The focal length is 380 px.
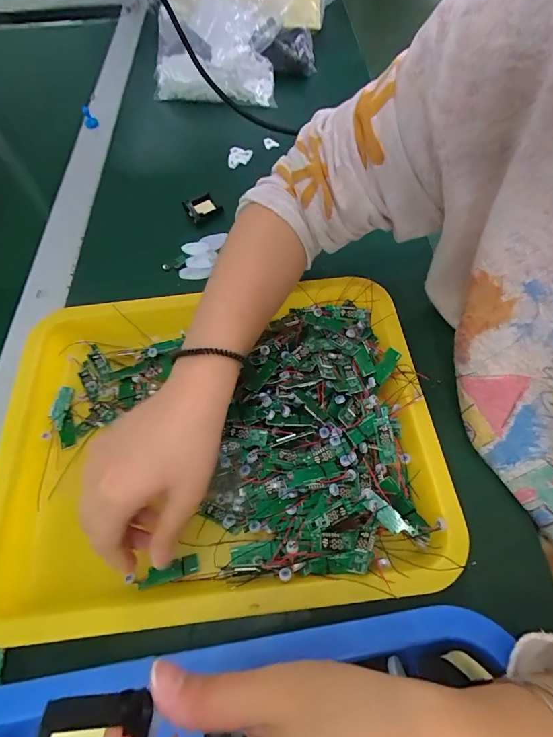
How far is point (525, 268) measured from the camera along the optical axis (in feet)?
0.727

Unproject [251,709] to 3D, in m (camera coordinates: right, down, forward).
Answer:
(-0.009, 0.129, 0.141)

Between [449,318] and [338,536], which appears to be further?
[449,318]

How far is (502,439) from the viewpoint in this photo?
275 millimetres

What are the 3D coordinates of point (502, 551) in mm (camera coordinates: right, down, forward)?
(160, 129, 264)

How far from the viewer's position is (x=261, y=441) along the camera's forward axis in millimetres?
288

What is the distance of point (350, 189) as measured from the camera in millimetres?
262

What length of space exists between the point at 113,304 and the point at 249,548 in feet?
0.808

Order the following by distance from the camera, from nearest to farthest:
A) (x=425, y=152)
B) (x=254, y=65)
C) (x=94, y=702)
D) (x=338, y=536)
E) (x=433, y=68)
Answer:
(x=94, y=702)
(x=433, y=68)
(x=425, y=152)
(x=338, y=536)
(x=254, y=65)

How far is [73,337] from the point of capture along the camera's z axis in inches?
14.11

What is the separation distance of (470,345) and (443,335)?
0.350 feet

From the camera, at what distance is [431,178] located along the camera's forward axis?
238 millimetres

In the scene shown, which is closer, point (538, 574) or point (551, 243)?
point (551, 243)

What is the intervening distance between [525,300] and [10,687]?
1.225ft

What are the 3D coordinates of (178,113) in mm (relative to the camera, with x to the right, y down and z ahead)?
(-157, -408, 616)

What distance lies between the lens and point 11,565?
264 mm

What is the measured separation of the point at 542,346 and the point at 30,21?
1.228 meters

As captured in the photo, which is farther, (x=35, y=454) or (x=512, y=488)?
(x=35, y=454)

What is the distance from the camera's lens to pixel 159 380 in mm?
340

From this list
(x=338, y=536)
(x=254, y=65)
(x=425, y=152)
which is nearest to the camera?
(x=425, y=152)

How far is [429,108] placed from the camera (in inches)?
8.35

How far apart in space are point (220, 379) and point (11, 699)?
0.211m

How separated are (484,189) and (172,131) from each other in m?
0.561
